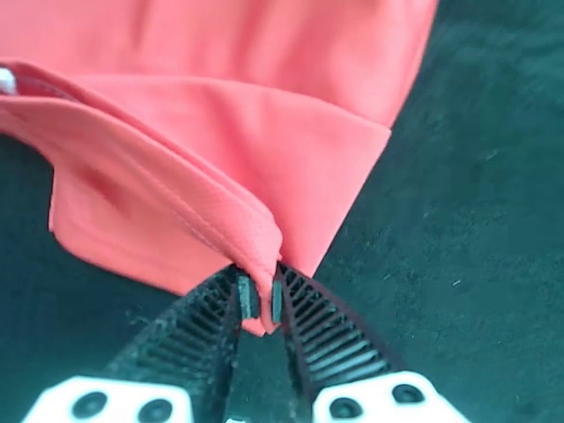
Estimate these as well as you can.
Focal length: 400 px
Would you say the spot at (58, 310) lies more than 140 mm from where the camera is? yes
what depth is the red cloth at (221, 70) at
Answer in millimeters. 169 mm
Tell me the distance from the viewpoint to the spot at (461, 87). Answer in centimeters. 17.9 cm
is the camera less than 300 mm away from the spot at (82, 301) yes
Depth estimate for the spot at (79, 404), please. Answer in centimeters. 7.2 cm
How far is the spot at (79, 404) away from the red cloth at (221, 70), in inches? 5.3 in
